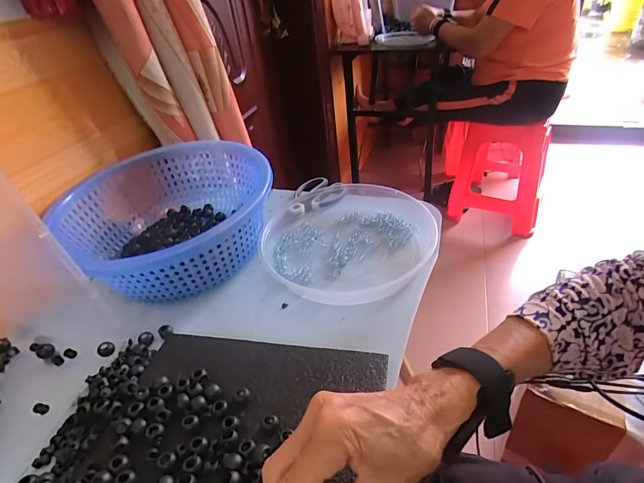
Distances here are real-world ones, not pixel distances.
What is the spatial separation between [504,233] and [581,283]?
60.92 inches

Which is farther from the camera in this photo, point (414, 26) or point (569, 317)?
point (414, 26)

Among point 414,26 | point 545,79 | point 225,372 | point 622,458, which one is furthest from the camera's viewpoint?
point 414,26

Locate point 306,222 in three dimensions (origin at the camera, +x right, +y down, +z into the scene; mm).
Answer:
(-23, -30, 579)

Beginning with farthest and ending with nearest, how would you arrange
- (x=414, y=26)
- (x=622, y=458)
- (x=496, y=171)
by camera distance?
1. (x=496, y=171)
2. (x=414, y=26)
3. (x=622, y=458)

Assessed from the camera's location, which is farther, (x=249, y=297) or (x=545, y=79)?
(x=545, y=79)

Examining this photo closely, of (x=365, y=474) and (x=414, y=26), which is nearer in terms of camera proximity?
(x=365, y=474)

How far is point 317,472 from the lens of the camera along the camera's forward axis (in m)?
0.21

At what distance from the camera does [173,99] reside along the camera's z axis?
0.59 m

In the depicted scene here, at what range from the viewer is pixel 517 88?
4.567ft

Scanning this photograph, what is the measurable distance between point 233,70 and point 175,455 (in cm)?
119.6

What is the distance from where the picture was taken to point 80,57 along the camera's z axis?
53.6 centimetres

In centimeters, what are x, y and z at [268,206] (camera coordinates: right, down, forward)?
(-8.9, -5.9, 63.4)

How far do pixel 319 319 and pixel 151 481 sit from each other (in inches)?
8.16

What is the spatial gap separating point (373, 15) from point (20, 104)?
1.57 m

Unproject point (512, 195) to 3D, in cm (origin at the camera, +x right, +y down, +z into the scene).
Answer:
(115.9, -28.1, 216.8)

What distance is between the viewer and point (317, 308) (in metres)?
0.44

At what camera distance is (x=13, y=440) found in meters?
0.35

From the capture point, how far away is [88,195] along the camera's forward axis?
0.55 meters

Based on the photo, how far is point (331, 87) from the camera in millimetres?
1773

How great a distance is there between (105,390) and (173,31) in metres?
0.48

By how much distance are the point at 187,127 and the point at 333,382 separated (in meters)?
0.48

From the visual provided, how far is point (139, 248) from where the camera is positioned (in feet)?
1.80
